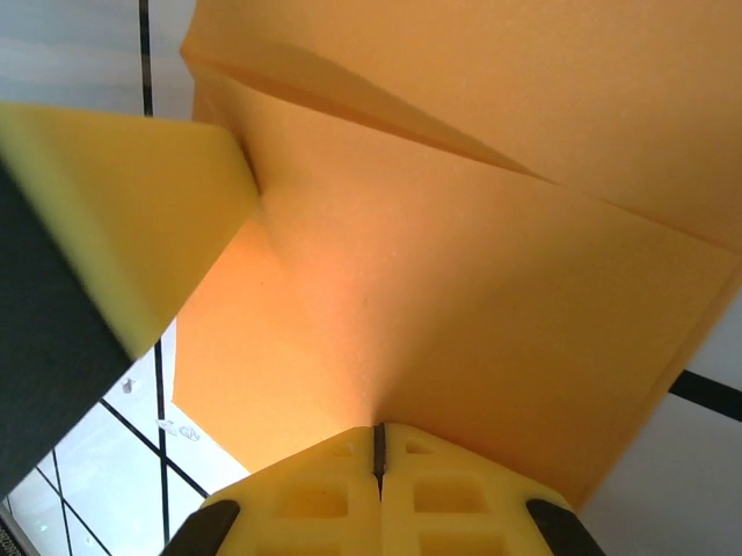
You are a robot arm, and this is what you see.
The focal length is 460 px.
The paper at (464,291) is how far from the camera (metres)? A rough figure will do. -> 0.08 m
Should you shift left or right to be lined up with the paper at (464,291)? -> right
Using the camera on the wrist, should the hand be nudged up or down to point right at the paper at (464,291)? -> up
